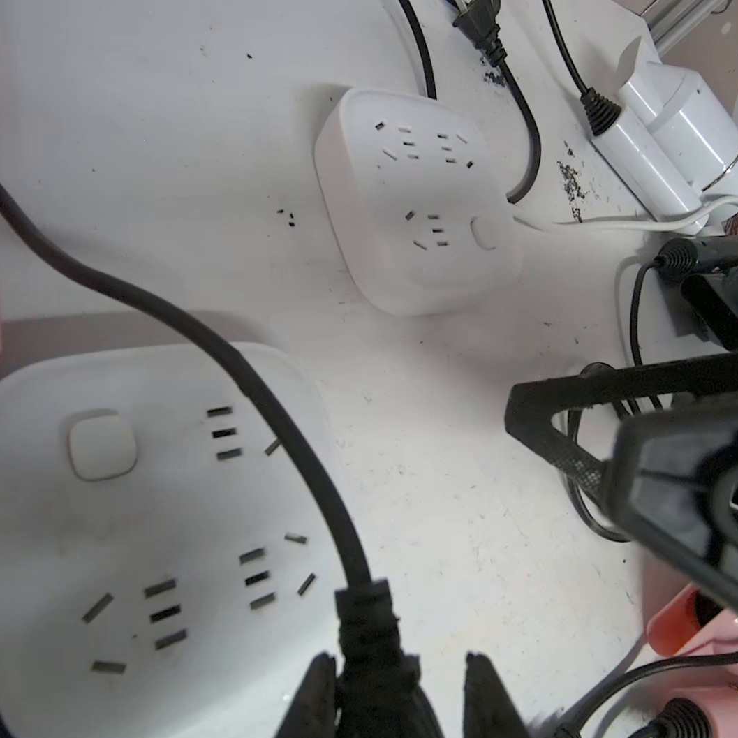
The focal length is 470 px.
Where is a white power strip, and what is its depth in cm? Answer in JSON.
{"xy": [156, 580], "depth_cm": 12.5}
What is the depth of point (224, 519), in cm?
13.8
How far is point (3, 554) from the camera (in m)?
0.109
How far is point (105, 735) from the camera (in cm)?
11.1
